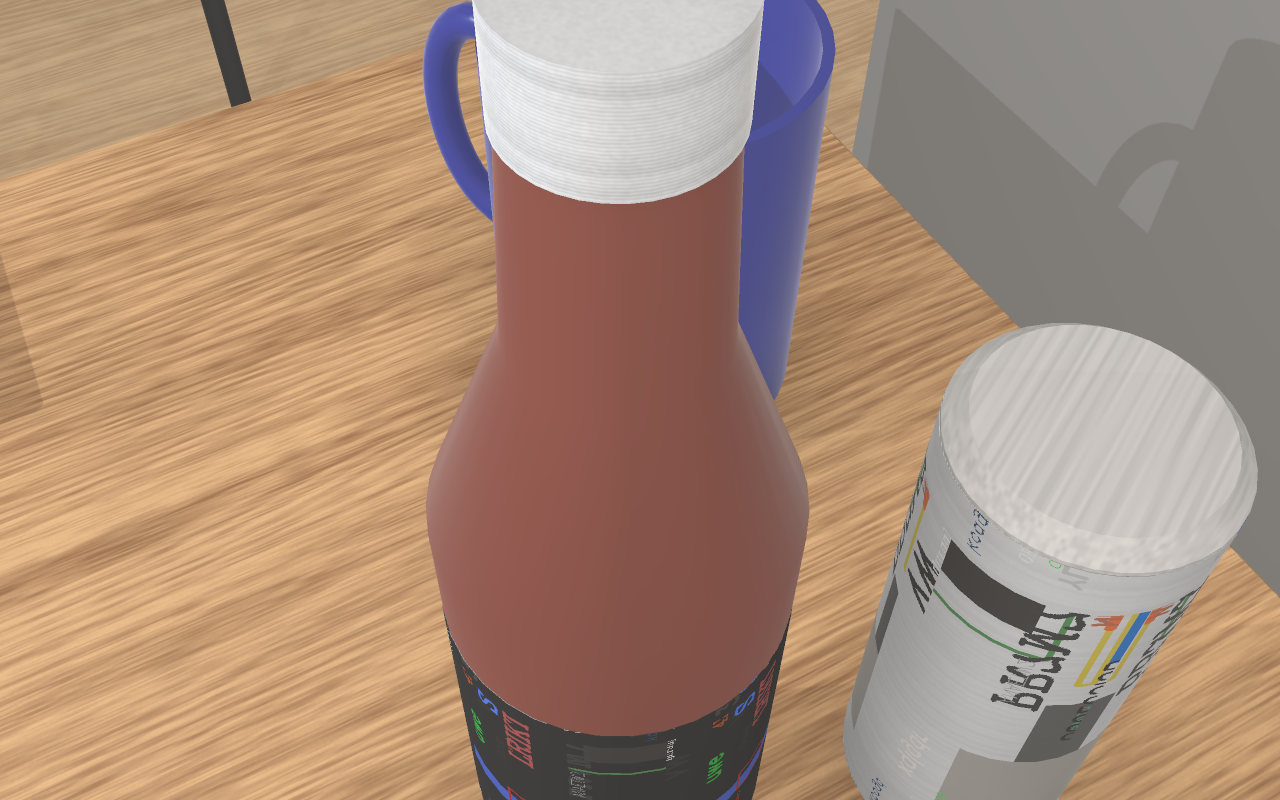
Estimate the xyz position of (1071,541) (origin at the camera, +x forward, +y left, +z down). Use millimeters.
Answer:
(211, -68, 22)

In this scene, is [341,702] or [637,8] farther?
[341,702]

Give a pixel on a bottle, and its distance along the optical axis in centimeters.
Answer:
(617,418), 16.7 centimeters

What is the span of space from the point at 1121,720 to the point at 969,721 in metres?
0.10

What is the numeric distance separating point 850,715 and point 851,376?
12.1 centimetres

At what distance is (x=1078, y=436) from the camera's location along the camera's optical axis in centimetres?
22.2

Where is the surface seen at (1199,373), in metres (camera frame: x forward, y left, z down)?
(0.230, -0.097, -0.005)

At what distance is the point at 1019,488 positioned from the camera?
0.705ft

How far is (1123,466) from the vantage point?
21.8 centimetres

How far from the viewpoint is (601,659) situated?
0.19 meters

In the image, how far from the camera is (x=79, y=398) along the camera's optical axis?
1.292 feet

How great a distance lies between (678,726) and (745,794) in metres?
0.06

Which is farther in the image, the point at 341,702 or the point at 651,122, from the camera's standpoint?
the point at 341,702

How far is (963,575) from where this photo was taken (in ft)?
0.76

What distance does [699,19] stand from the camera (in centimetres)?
13.1

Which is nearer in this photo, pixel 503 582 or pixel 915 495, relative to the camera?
pixel 503 582

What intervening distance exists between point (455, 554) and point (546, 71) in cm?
8.8

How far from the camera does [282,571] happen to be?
0.36m
